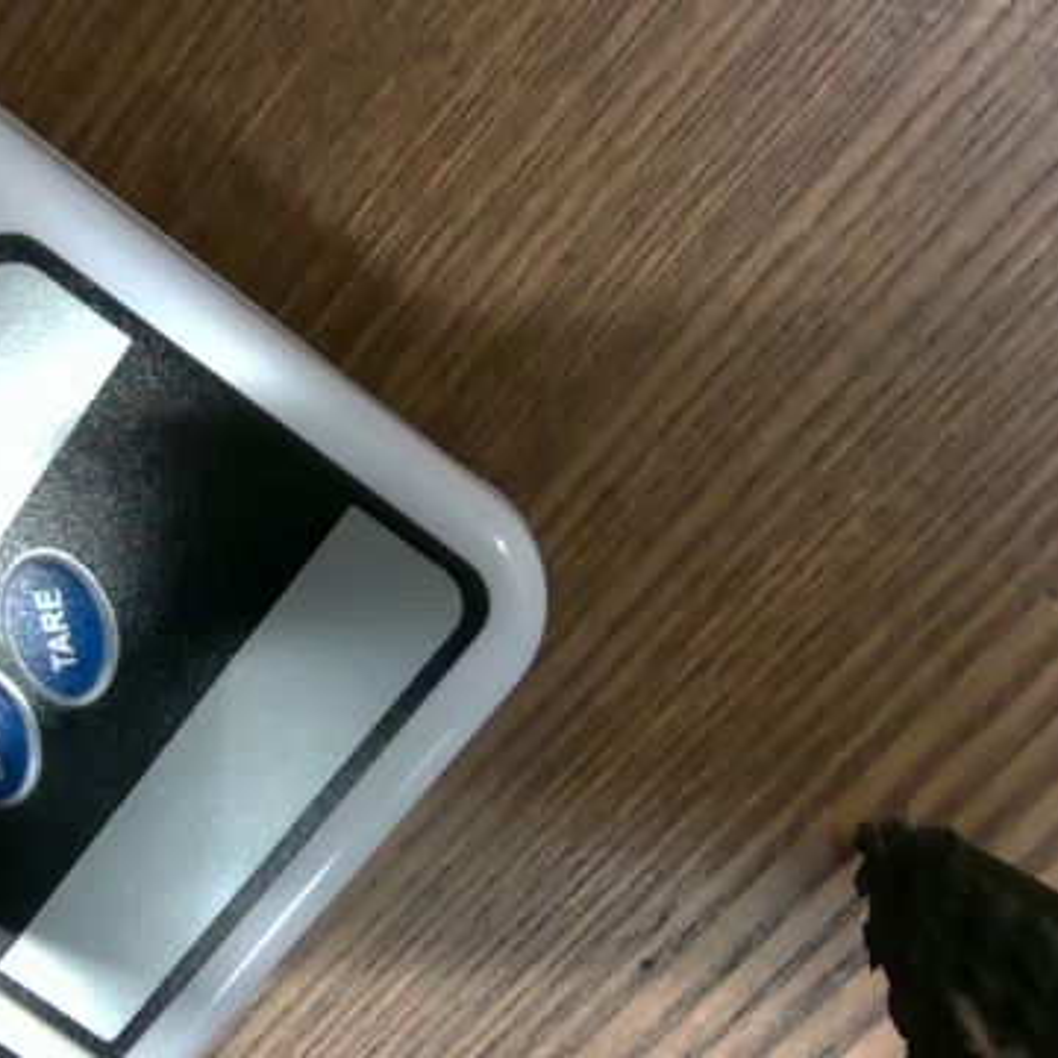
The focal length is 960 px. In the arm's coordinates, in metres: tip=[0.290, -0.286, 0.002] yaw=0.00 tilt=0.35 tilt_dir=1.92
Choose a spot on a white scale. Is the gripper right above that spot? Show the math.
White scale: pixel (392, 630)
Spot straight below the gripper: (456, 811)
Error right in the image ≈ -0.004 m
Error up in the image ≈ 0.026 m
Image right, in the arm's axes = (cos(yaw), sin(yaw)) = (cos(0.00), sin(0.00)) = (1.000, 0.000)
Image up, in the arm's axes = (-sin(yaw), cos(yaw)) = (0.000, 1.000)
Move = error right × image right + error up × image up = -0.004 × (1.000, 0.000) + 0.026 × (0.000, 1.000) = (-0.004, 0.026) m
New position = tip + move = (0.290, -0.286) + (-0.004, 0.026) = (0.286, -0.260) m
Distance to move = √((-0.004)² + 0.026²) = 0.026 m
Lined up (within 0.02 m)? 0.026 ≥ 0.02, so no
